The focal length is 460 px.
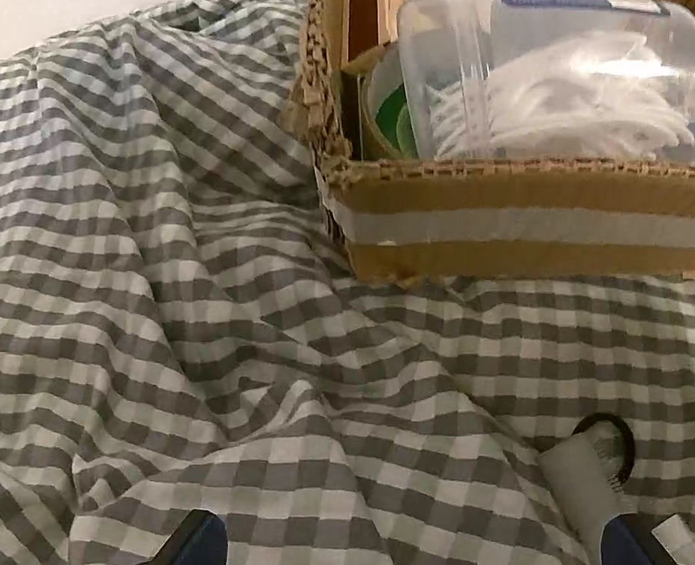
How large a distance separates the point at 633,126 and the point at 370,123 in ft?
0.315

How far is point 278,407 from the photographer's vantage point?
17.6cm

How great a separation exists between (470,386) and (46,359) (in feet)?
0.617

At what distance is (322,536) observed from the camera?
0.112 metres

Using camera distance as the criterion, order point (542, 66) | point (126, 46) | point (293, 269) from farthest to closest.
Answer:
point (126, 46) > point (293, 269) > point (542, 66)

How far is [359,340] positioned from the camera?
0.639ft

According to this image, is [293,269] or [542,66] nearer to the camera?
[542,66]

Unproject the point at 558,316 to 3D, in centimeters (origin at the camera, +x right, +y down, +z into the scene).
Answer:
(9.9, 1.3, 20.2)

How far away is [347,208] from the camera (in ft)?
0.422

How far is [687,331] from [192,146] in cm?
29.4

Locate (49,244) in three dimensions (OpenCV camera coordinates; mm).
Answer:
(-154, -28, 202)

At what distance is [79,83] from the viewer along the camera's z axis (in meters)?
0.241

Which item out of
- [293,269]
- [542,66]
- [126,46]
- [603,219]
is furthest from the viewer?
[126,46]

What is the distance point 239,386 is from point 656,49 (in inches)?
7.52

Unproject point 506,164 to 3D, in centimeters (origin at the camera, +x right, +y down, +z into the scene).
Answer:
(3.9, -3.1, 11.0)

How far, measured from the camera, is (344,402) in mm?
181

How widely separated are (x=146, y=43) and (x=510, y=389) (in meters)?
0.302

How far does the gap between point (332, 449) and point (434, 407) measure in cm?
4.7

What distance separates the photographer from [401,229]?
0.144 metres

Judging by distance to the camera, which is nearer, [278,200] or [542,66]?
[542,66]

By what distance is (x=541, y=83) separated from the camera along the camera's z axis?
0.105 meters

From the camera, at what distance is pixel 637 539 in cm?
7.0
